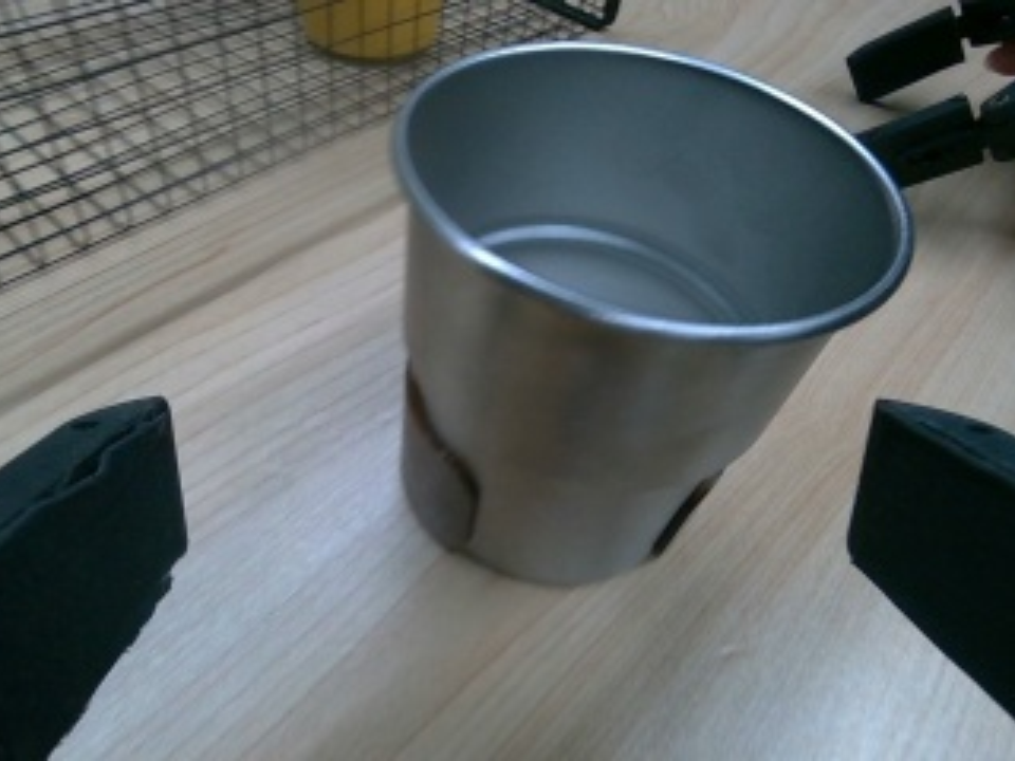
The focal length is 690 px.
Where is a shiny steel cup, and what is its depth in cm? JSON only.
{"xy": [658, 223], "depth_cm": 14.5}
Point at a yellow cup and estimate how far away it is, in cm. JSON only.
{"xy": [398, 39], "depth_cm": 28.4}
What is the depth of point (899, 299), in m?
0.225
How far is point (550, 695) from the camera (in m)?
0.136
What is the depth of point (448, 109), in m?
0.121
